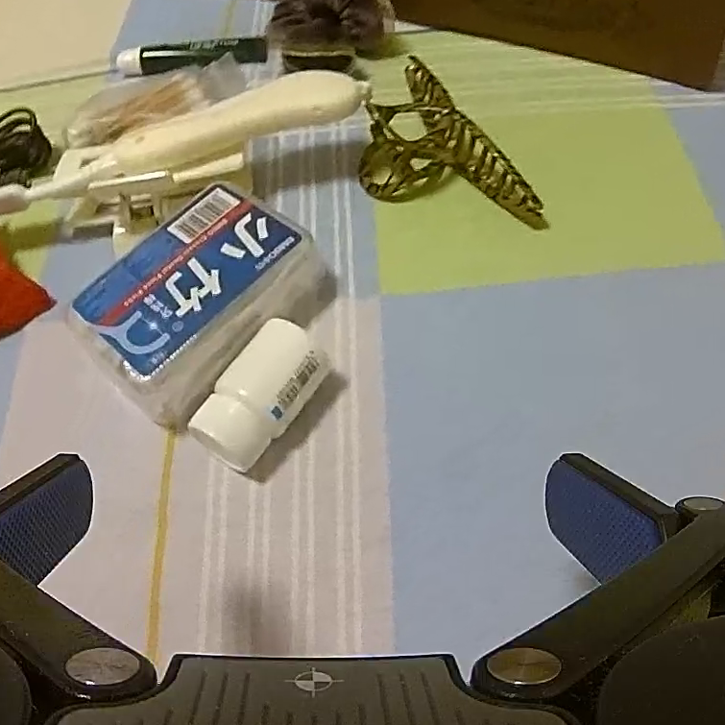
Operator: If the dark scrunchie and the small white bottle at (261, 397) were slid sideways until both sat on one line of sight from the camera, which would block the view of the other, the dark scrunchie or the small white bottle at (261, 397)?
A) the dark scrunchie
B) the small white bottle
Robot: B
Operator: A pointer held at the green tube should indicate the dark scrunchie. Which way in the image does it aim horizontally, left or right?
A) left
B) right
Robot: B
Operator: Scanning the photo from its right edge to its left, does the centre come after or before the blue floss-pick box at (193, 305)?
A) before
B) after
Robot: A
Operator: To guard the dark scrunchie against a sideways collision with the green tube, on which side of the dark scrunchie should a bumper go, left or right?
A) right
B) left
Robot: B
Operator: A scanner reads this picture one horizontal line at a time, beginning with the bottom line. Which of the green tube or the small white bottle at (261, 397) does it reach first?
A) the green tube
B) the small white bottle
Robot: B
Operator: From which side should air be blown at the blue floss-pick box at (193, 305) to move it away from the photo's middle, right or left?
A) right
B) left
Robot: A
